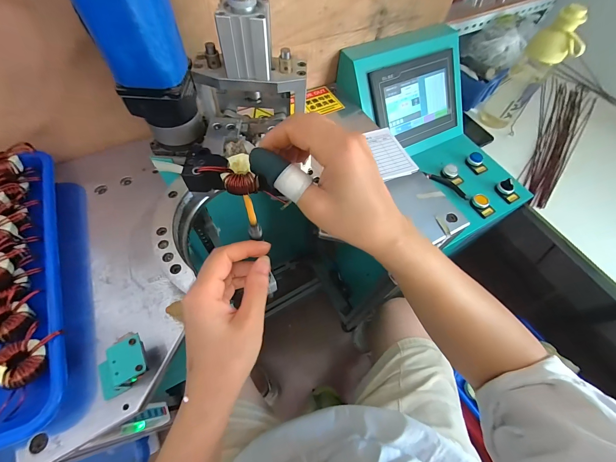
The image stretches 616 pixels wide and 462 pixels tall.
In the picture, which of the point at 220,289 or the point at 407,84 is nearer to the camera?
the point at 220,289

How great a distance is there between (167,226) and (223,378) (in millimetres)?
185

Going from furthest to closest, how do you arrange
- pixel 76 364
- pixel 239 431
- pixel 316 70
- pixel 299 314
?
pixel 299 314 → pixel 316 70 → pixel 239 431 → pixel 76 364

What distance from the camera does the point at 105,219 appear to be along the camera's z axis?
0.357m

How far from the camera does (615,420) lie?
183mm

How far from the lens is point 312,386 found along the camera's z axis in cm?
115.9

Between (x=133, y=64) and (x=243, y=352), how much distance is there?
0.841ft

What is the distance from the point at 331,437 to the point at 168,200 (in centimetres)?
41.2

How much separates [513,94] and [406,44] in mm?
300

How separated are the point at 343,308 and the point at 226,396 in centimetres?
92.7

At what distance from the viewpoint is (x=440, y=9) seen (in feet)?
1.693

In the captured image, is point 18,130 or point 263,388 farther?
point 263,388

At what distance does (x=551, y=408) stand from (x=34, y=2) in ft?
1.895

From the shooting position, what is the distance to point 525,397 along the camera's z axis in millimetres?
219

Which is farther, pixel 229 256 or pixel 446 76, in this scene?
pixel 446 76

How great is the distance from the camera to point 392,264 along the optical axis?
0.734 feet

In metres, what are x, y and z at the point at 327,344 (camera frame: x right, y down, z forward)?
(0.083, 0.482, 1.153)

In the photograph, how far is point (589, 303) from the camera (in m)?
1.057

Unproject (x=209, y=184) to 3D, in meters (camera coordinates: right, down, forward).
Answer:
(-0.089, -0.042, 0.247)

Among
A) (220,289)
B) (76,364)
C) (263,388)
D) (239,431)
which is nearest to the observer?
(220,289)

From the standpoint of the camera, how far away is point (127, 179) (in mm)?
385

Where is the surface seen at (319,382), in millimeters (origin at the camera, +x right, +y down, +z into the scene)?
(51, 652, 1169)

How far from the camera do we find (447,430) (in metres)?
0.414
